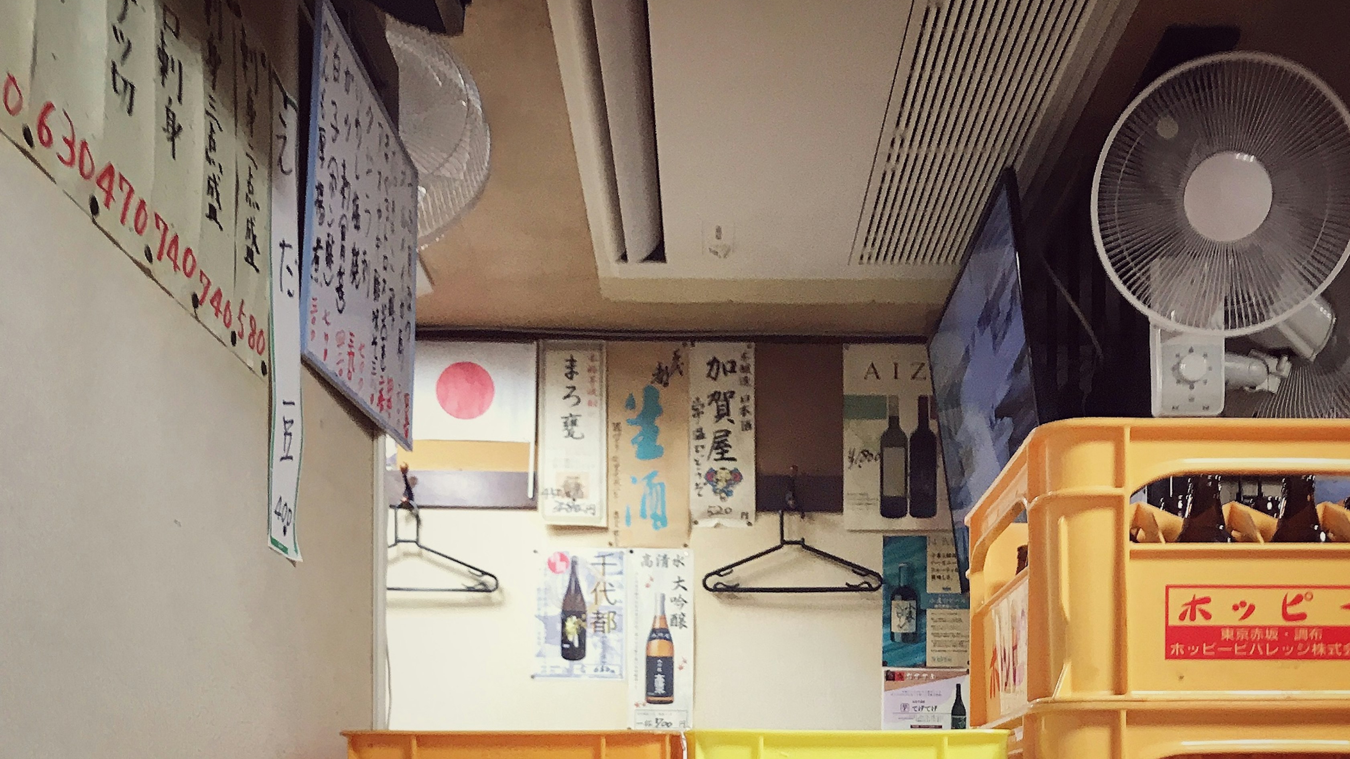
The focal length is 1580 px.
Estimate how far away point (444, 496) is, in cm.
305.6
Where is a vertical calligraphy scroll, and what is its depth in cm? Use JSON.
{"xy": [285, 329], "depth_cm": 155.0}
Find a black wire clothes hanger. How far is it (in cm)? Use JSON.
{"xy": [781, 543], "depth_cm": 308.1}
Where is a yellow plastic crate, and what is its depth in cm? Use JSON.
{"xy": [1176, 585], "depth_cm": 150.4}
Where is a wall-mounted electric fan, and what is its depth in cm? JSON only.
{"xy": [1254, 246], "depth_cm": 190.0}
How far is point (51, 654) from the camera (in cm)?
121.2
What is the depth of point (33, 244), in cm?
119.7
